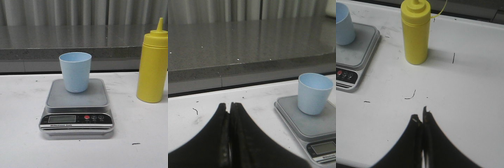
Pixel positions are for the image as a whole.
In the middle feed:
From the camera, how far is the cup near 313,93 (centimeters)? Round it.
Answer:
Roughly 38 cm from the viewpoint.
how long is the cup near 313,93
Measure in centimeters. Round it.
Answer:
I'd put the cup near 313,93 at 10 cm.
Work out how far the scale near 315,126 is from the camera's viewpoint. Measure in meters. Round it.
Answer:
Roughly 0.39 m.
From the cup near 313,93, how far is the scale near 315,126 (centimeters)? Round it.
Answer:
8 cm or so.
